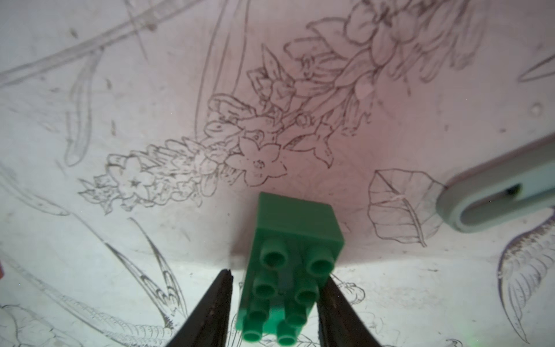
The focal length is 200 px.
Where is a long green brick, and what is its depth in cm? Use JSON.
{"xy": [294, 240], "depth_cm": 7.0}
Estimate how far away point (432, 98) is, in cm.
6.5
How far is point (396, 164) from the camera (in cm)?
7.5
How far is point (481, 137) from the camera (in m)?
0.070
